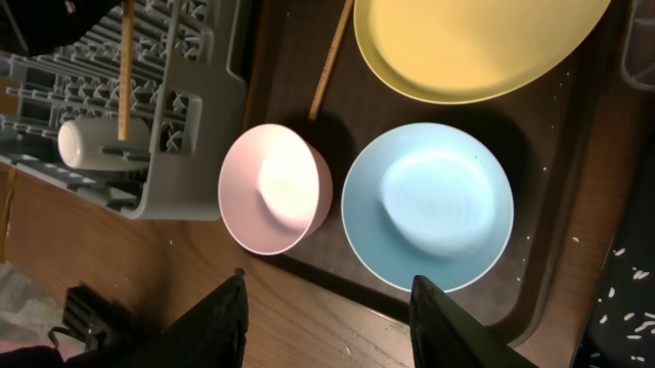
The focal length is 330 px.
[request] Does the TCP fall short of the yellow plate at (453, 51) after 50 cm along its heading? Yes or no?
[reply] No.
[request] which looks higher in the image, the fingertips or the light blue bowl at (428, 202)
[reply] The light blue bowl at (428, 202).
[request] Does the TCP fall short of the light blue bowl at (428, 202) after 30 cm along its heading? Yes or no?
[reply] No.
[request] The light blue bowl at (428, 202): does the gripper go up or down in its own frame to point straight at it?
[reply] Down.
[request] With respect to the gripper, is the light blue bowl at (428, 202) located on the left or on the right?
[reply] right
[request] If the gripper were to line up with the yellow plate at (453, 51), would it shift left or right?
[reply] right
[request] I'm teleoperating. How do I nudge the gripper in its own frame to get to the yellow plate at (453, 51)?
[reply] Right by 10.4 cm, then up by 5.7 cm, then forward by 21.7 cm.
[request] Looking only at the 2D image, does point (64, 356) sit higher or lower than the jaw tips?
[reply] Lower.
